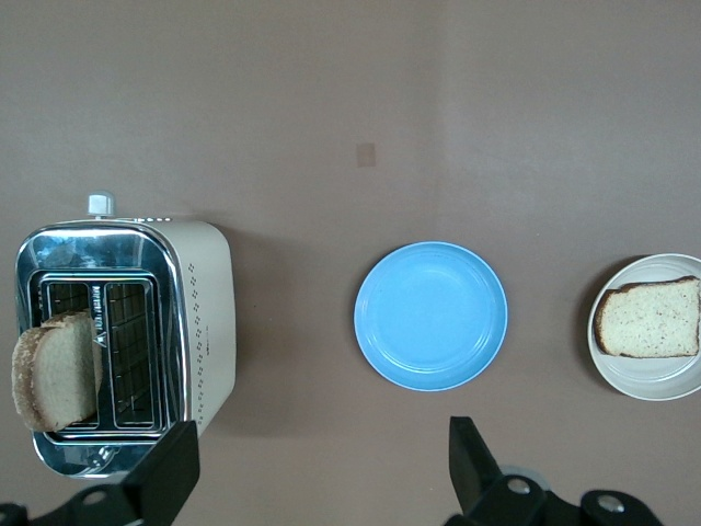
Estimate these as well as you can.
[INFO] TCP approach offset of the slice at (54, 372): 19.6 cm
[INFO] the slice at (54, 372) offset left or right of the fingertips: left: 25.0 cm
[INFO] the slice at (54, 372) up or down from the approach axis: down
